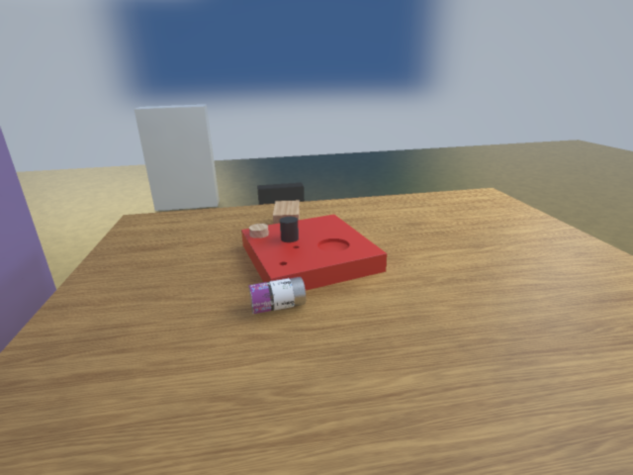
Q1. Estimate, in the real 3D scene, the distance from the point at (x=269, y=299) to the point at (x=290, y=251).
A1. ~110mm

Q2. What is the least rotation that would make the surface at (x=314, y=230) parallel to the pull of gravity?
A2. ~90°

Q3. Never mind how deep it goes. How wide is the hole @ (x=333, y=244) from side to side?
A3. ~46mm

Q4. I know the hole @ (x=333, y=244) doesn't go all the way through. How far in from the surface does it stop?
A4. ~6mm

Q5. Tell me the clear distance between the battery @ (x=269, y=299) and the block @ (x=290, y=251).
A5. ~4mm

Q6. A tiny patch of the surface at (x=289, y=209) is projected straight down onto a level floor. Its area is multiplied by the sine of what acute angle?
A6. ~90°

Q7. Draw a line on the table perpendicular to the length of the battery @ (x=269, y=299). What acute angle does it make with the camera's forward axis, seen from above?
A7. ~17°

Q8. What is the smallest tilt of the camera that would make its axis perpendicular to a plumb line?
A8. ~24°

